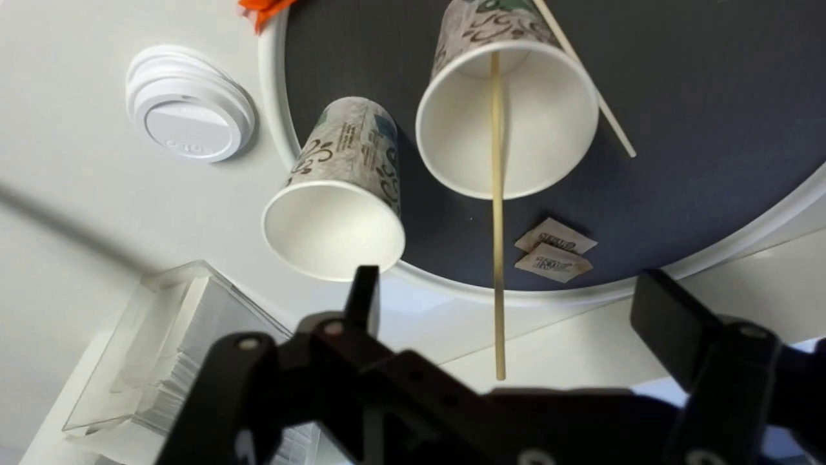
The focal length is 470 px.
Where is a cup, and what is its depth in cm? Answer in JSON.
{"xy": [331, 223], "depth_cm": 32.0}
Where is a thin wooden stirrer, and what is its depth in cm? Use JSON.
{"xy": [497, 89], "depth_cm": 25.2}
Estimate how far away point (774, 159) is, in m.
0.374
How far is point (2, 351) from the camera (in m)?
0.691
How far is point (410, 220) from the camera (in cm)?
43.9
